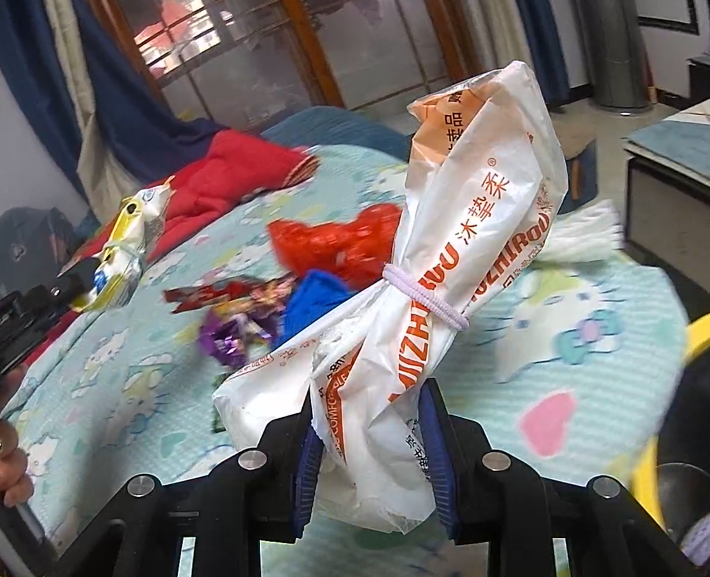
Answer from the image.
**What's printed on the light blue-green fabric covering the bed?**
It has cartoon characters and hearts printed on it.

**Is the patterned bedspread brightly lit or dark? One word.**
Bright

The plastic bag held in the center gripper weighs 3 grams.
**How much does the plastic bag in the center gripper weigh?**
It weighs 3 grams.

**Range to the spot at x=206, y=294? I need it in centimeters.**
31.5

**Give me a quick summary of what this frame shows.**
A black gripper holds a white plastic bag with orange print over a bed with colorful wrappers and bags on it, while another gripper holds a yellow-and-white package at left.

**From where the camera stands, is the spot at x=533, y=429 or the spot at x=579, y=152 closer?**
spot at x=533, y=429

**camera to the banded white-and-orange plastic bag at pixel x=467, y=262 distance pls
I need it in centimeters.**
10.4

